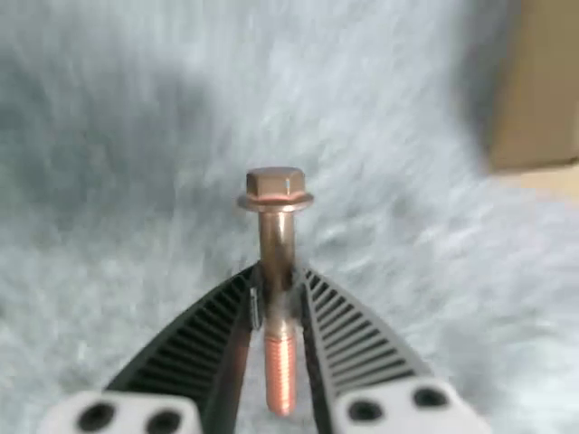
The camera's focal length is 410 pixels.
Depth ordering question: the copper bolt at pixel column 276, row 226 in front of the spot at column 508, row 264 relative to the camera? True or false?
true
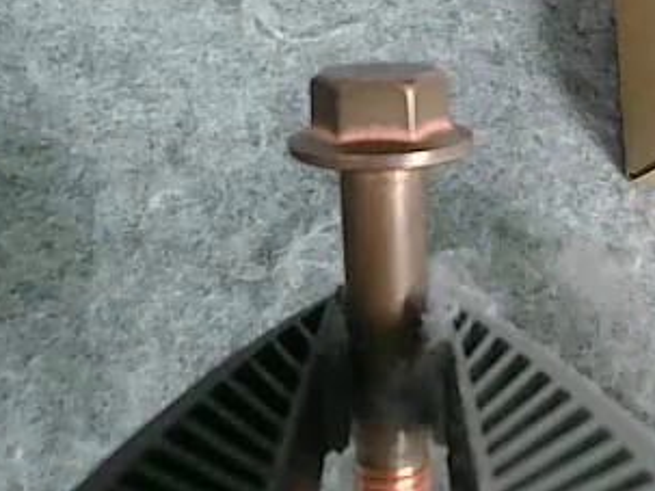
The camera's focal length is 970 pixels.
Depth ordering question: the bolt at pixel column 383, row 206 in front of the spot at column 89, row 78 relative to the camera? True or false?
true
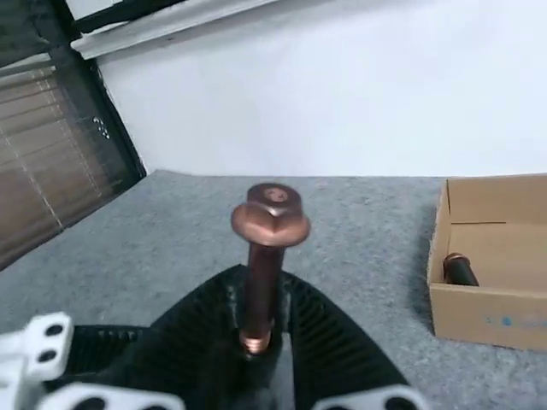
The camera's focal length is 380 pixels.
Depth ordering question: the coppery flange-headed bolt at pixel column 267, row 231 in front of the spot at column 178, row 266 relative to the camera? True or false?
true
